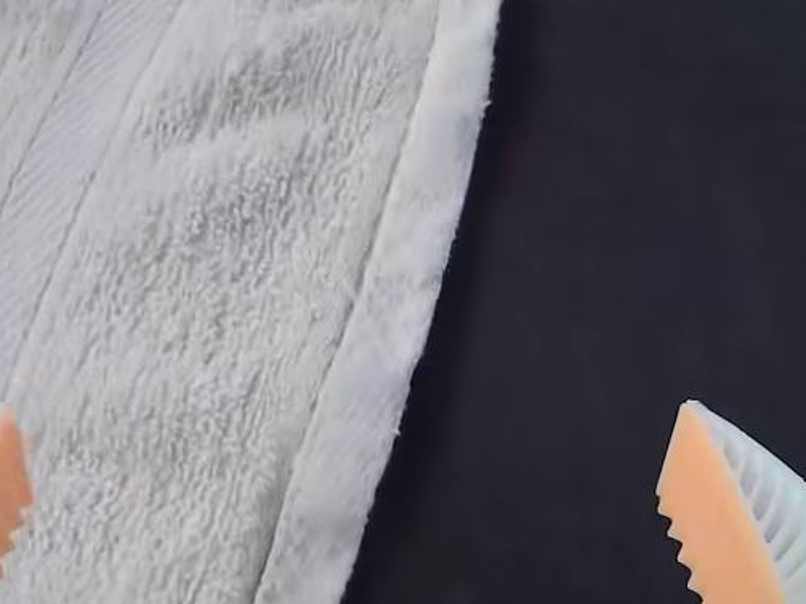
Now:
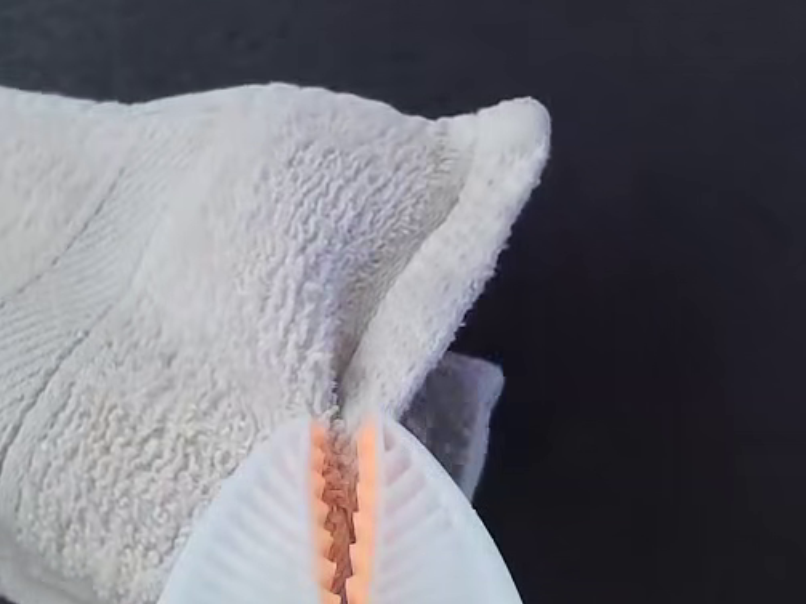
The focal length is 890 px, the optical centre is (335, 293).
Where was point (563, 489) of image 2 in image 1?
out of view
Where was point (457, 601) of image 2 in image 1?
out of view
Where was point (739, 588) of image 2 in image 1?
out of view
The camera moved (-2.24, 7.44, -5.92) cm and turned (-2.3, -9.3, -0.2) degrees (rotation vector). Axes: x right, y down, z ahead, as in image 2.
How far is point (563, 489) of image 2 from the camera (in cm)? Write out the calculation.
In image 1: out of view, so can't triangulate
Estimated depth ≈ 17.7 cm
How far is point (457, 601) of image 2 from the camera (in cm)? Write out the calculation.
In image 1: out of view, so can't triangulate
Estimated depth ≈ 11.0 cm
